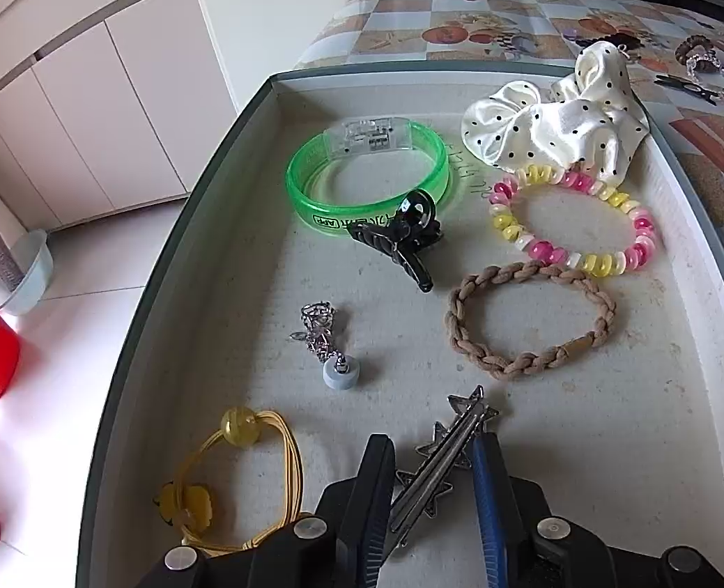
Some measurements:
The camera's distance to the spot at pixel (690, 538) comes out to 9.0 cm.
The distance from the camera to the spot at pixel (168, 262) exceeds that to the star clip at (441, 474) by 4.2 cm.
The camera depth at the spot at pixel (306, 246) is 18.5 cm.
The range from the camera to the spot at pixel (437, 362) is 14.2 cm.
Between the spot at pixel (306, 246) and the star clip at (441, 474), the distance is 11.1 cm.
